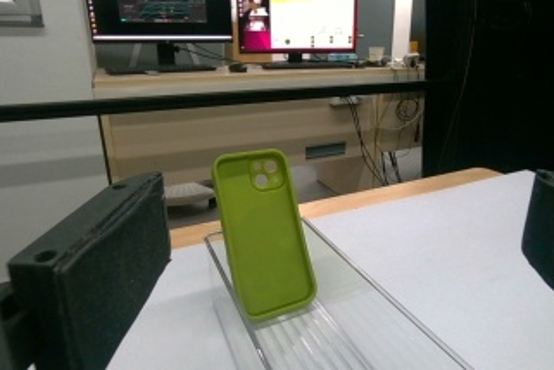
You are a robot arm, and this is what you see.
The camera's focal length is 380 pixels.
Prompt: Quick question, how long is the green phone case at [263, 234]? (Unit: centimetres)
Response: roughly 15.4 cm

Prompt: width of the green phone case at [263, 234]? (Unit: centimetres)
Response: roughly 7.5 cm

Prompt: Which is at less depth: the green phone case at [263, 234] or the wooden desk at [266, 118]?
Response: the green phone case

